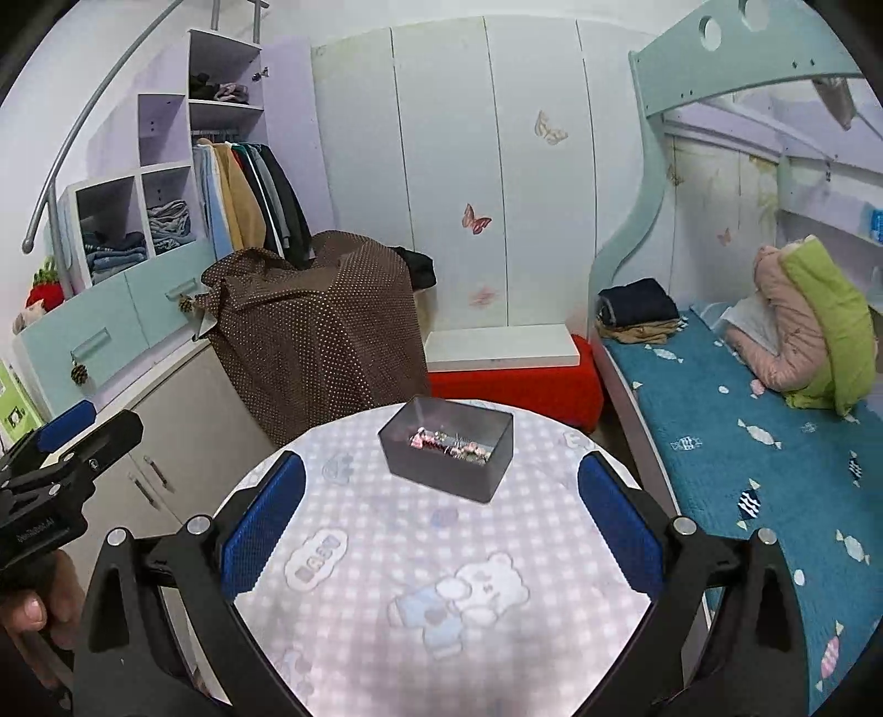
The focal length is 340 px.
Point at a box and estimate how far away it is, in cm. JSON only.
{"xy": [427, 466], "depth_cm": 37.9}
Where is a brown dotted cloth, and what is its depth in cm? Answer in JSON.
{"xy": [320, 344], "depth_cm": 79.5}
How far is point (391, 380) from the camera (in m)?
1.046
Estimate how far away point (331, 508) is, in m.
0.382
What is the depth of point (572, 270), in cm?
136.8
